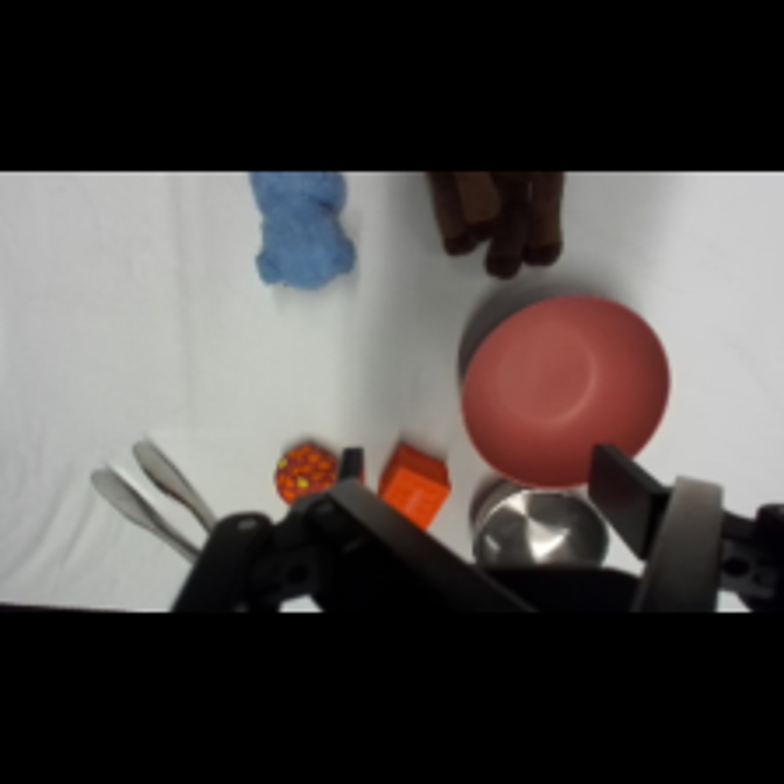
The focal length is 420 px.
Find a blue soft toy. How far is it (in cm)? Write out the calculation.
Location: (306, 246)
Edges: (264, 232), (337, 226)
Span in the image = √((337 − 264)² + (232 − 226)²) = 73 px
Real span ≈ 5.8 cm
Distance = focal length × real span / span in the image = 420 × 5.8 / 73 = 33.4 cm
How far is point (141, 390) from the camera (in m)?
0.43
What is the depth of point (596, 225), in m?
0.37
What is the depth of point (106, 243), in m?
0.39
